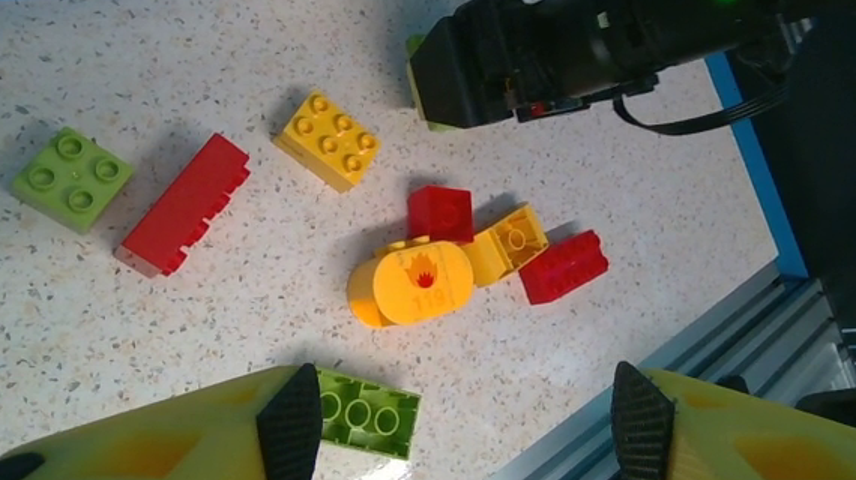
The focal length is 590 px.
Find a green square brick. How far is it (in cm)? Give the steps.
Location: (74, 177)
Opposite edges: (48, 215), (94, 143)
Apparent size = √((94 - 48)² + (215 - 143)²) = 85 px
Physical size ≈ 3.4 cm
Distance from the camera = focal length × physical size / apparent size = 590 × 3.4 / 85 = 23.6 cm
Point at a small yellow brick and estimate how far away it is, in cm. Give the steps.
Location: (320, 138)
Opposite edges: (295, 116), (364, 171)
Apparent size = √((364 - 295)² + (171 - 116)²) = 88 px
Physical size ≈ 4.6 cm
Distance from the camera = focal length × physical size / apparent size = 590 × 4.6 / 88 = 30.8 cm
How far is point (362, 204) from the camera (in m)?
0.334
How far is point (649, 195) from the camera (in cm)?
49.2
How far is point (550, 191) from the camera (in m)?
0.425
